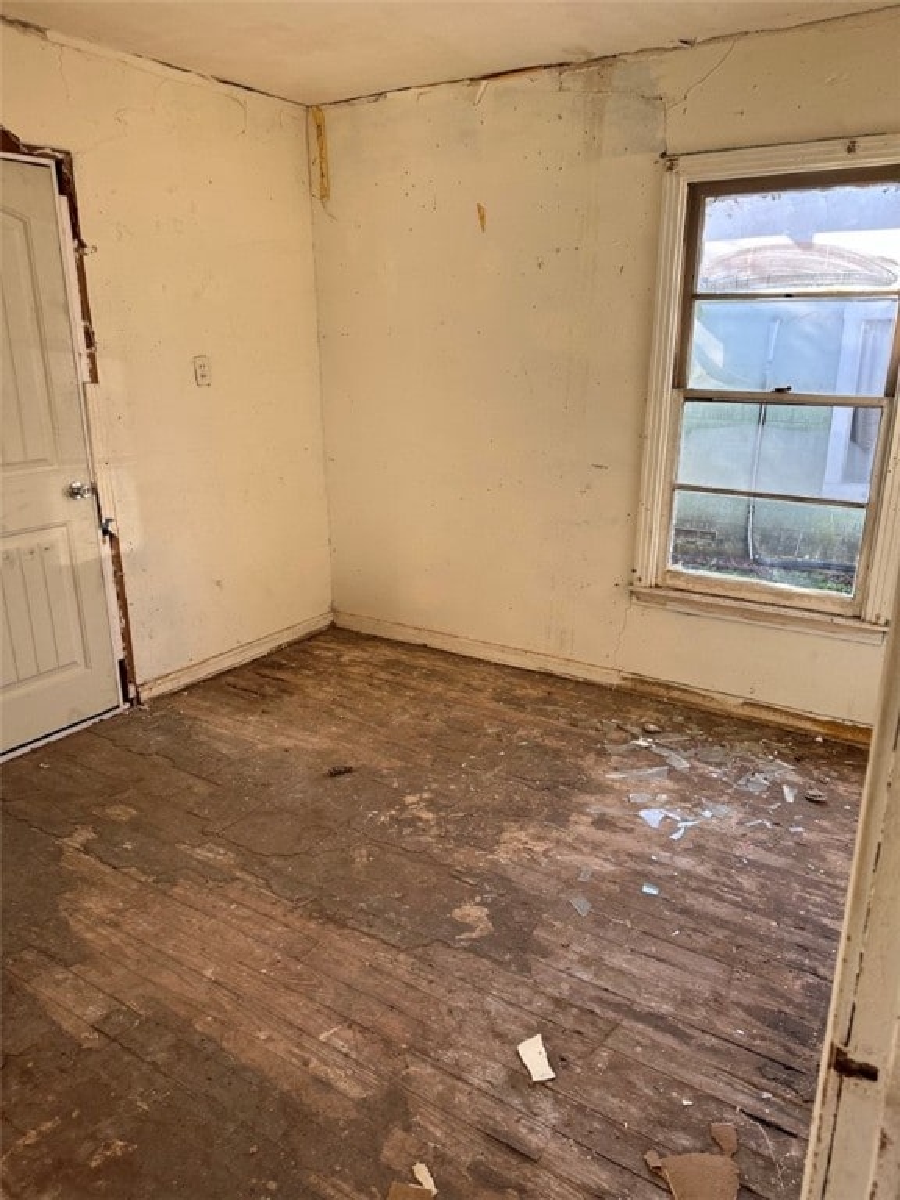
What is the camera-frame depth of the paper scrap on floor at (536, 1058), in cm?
184.3
